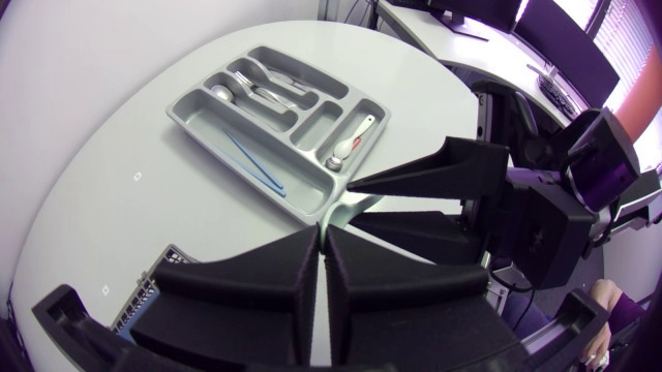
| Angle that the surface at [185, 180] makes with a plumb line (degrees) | 90 |
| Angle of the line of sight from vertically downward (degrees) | 28 |
